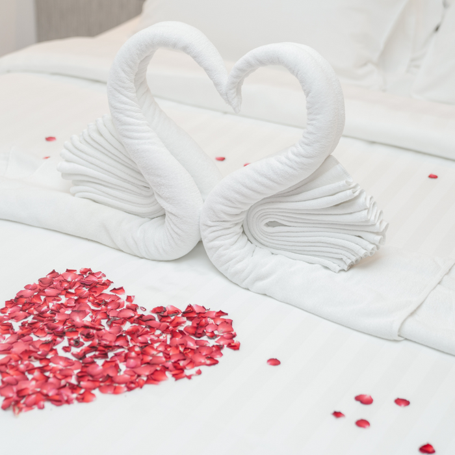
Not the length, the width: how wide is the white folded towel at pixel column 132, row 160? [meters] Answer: Somewhere near 0.25 m.
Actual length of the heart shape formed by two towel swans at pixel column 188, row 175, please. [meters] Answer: Best guess, 0.50 m.
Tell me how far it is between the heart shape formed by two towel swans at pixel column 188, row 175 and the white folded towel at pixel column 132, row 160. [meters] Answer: It's about 0.12 m.
